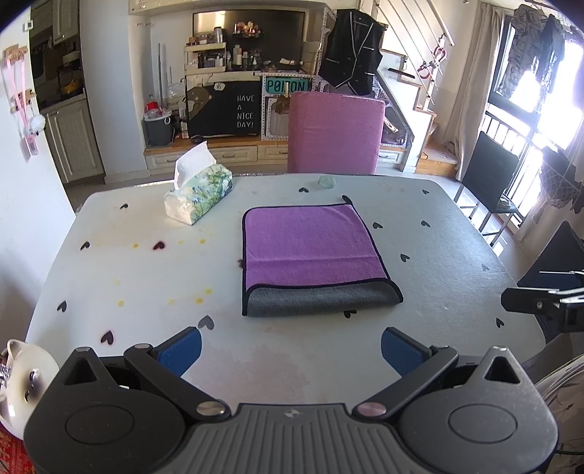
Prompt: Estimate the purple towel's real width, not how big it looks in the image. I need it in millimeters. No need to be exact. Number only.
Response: 292

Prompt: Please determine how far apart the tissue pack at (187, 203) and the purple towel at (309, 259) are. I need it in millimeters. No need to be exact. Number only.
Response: 295

